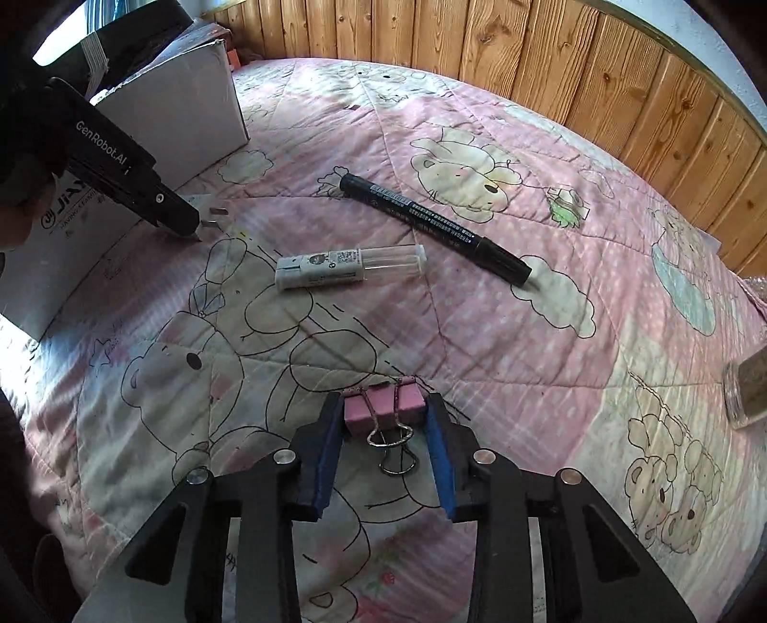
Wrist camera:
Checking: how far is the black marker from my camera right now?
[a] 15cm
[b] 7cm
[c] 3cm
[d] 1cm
[a]
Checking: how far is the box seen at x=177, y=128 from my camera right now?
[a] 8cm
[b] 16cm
[b]
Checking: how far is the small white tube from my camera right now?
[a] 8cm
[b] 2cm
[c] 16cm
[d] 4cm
[c]
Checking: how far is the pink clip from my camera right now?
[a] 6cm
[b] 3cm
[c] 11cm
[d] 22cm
[c]
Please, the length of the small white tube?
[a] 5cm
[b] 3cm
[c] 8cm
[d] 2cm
[c]
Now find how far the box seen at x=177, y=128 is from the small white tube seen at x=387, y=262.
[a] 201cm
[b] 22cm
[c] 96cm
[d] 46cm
[b]
